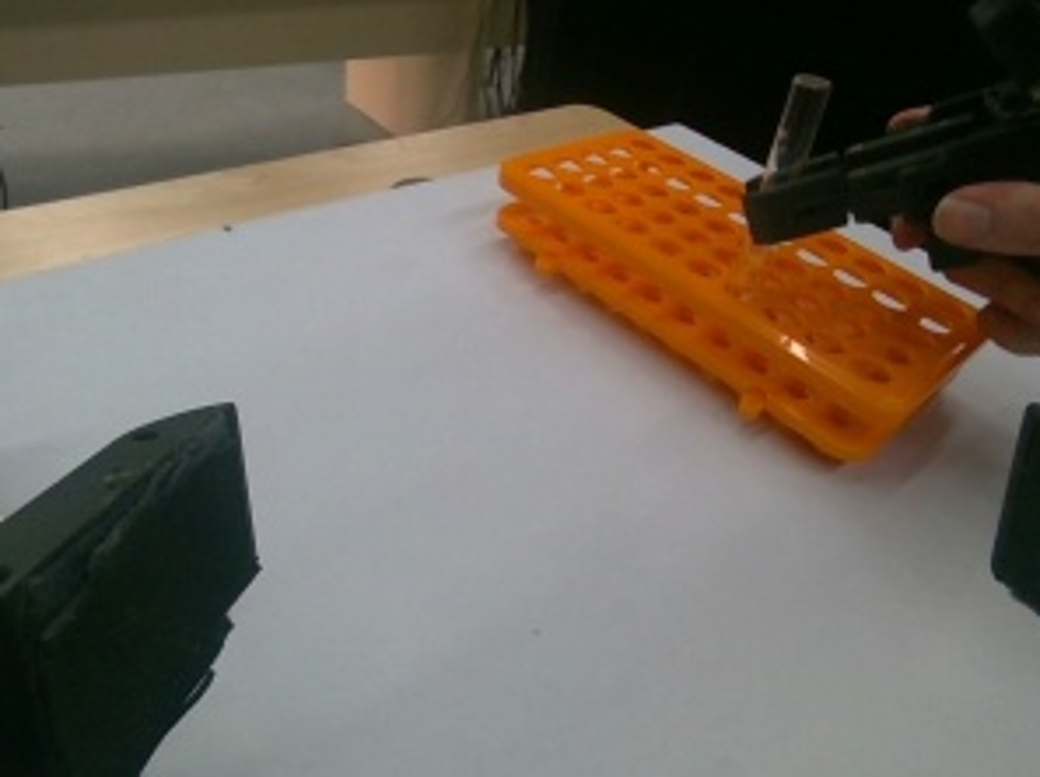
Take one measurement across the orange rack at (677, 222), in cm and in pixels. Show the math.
True size ~ 24.4 cm
Edges: (501, 167), (929, 400)
Size in the image = sqrt((929 - 501)**2 + (400 - 167)**2) = 487 px
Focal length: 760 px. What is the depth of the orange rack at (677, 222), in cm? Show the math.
Distance = focal length * true size / size in the image = 760 * 24.4 / 487 = 38.1 cm
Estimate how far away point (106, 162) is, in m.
1.79
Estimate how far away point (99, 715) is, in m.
0.06
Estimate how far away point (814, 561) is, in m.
0.30
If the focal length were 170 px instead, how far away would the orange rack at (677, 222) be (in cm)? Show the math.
Distance = focal length * true size / size in the image = 170 * 24.4 / 487 = 8.5 cm
